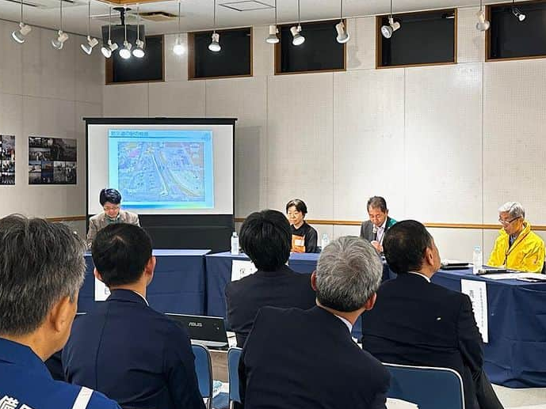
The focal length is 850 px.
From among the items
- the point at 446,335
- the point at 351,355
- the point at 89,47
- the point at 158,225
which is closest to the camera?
the point at 351,355

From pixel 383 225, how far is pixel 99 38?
210 inches

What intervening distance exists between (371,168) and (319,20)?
6.29 ft

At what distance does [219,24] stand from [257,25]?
0.47 metres

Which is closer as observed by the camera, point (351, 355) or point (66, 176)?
point (351, 355)

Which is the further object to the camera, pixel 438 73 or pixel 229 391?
pixel 438 73

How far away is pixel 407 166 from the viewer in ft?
31.8

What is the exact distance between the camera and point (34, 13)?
9.73 m

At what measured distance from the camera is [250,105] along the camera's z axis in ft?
35.0

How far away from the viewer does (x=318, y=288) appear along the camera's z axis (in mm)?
2752

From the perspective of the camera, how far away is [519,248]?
6.87 m

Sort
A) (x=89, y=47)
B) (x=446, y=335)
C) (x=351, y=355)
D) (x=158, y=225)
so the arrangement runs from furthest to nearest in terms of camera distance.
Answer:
1. (x=158, y=225)
2. (x=89, y=47)
3. (x=446, y=335)
4. (x=351, y=355)

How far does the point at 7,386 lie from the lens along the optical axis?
4.45 feet

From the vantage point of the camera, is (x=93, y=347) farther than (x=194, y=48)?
No

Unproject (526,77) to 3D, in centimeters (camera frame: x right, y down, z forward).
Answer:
(273, -136, 900)

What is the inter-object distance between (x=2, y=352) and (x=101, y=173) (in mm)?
8987

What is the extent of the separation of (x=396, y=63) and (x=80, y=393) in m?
8.79

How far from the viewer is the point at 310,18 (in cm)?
1003

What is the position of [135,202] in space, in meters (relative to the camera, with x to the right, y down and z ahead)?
(-1.65, -0.03, 10.21)

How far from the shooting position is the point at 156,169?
10244 millimetres

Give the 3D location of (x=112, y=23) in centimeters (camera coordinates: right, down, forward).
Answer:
(-195, -221, 1024)

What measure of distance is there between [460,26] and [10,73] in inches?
211

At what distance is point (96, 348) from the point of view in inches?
106
